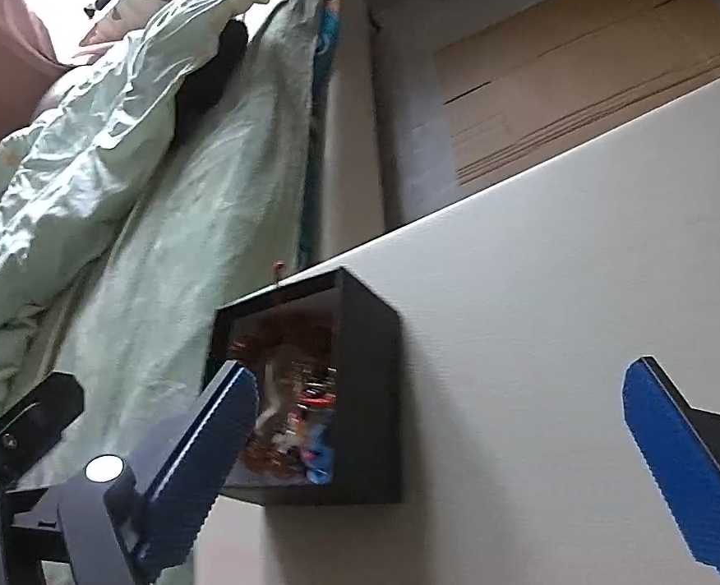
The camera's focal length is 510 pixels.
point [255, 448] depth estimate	28cm
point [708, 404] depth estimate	18cm
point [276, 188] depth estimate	62cm
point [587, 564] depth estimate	18cm
